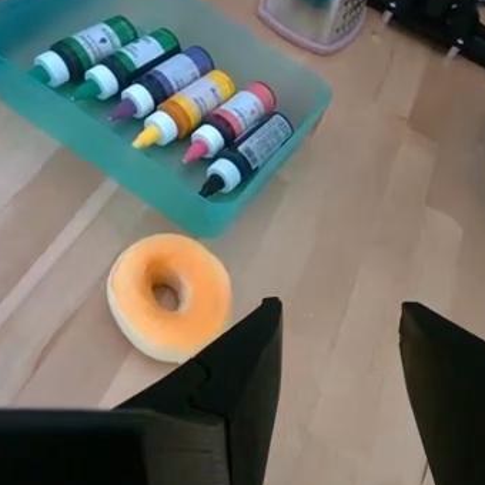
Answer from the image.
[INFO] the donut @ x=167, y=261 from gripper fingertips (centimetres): 25
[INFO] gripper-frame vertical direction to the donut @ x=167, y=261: down
